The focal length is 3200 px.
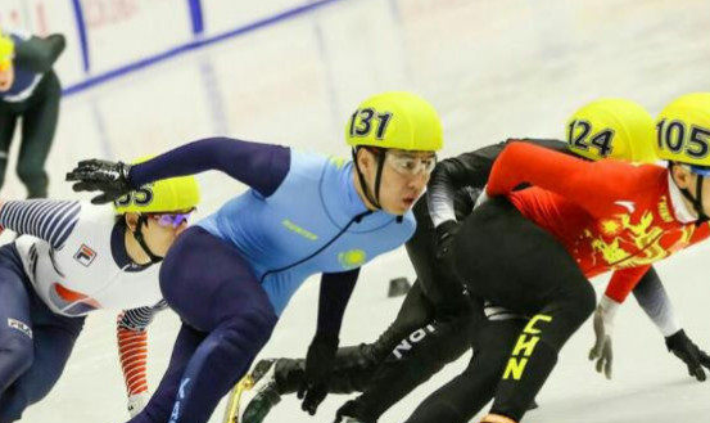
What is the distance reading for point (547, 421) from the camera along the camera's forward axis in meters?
10.2

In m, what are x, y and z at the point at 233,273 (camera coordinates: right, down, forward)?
(-0.34, 0.17, 9.02)

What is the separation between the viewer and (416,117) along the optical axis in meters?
8.81

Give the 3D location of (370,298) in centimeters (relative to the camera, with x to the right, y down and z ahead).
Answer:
(7, 39, 1430)

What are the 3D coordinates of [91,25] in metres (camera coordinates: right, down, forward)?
(-2.44, -1.72, 29.63)

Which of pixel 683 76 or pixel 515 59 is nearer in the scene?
pixel 683 76

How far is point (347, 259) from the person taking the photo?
9.34m

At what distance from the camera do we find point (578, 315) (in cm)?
896

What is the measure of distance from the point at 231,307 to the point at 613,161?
118 cm

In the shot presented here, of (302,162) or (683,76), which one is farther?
(683,76)

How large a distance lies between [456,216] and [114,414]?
2.02 meters

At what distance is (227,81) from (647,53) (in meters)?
5.17

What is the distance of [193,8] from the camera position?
32566 mm

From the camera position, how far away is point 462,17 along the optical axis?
1265 inches

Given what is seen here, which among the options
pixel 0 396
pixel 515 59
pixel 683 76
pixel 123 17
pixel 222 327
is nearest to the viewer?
pixel 222 327

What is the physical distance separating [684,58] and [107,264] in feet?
41.3

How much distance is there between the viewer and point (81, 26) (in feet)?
96.3

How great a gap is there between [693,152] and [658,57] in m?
15.1

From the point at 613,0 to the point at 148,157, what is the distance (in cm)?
2151

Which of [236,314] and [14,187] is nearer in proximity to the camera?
[236,314]

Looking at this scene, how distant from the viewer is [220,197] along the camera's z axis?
18.6 meters

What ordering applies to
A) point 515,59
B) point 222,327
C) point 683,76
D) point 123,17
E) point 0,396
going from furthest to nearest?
1. point 123,17
2. point 515,59
3. point 683,76
4. point 0,396
5. point 222,327

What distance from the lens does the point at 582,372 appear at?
11.3m
